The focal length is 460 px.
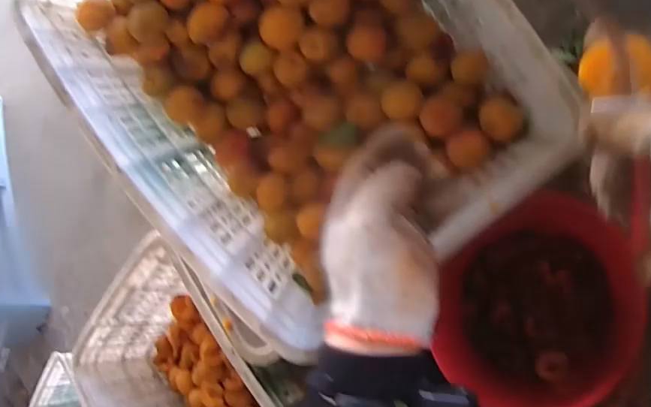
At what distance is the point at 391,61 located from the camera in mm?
525

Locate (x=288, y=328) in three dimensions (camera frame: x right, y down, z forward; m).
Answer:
(-0.039, 0.119, 0.437)

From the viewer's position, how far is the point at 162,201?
0.43 metres

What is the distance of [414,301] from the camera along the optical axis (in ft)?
0.89

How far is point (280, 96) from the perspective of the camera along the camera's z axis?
59.8 centimetres

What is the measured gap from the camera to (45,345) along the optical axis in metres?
1.29

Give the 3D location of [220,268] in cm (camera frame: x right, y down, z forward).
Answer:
(-10.2, 5.8, 43.1)

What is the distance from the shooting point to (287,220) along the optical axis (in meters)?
0.56

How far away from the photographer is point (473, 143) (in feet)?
1.57

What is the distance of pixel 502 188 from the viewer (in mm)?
372

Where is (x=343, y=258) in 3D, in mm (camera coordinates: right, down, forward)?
(11, 33, 275)

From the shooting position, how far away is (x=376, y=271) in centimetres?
26.3
